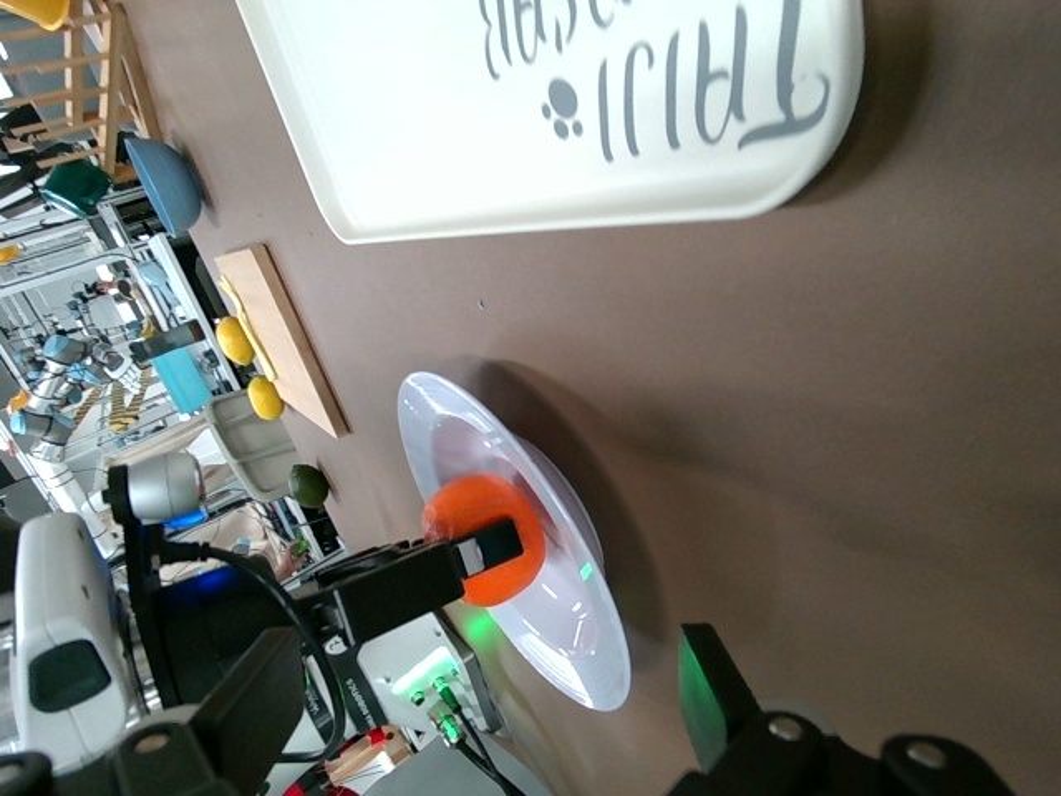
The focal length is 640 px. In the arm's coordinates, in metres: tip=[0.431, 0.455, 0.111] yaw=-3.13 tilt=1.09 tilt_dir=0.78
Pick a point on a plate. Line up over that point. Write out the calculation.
Plate: at (561, 622)
Spot straight below the gripper: (769, 442)
Offset right in the image ≈ -0.072 m
Offset up in the image ≈ -0.214 m
Image right, in the arm's axes = (cos(yaw), sin(yaw)) = (cos(-3.13), sin(-3.13)) = (-1.000, -0.012)
Image up, in the arm's axes = (-sin(yaw), cos(yaw)) = (0.012, -1.000)
Move = offset right × image right + offset up × image up = -0.072 × (-1.000, -0.012) + (-0.214) × (0.012, -1.000) = (0.069, 0.215) m
Target = tip + move = (0.431, 0.455) + (0.069, 0.215) = (0.500, 0.670) m
Length of the move = √(0.069² + 0.215²) = 0.226 m
Lined up already (within 0.02 m)? 0.226 ≥ 0.02, so no
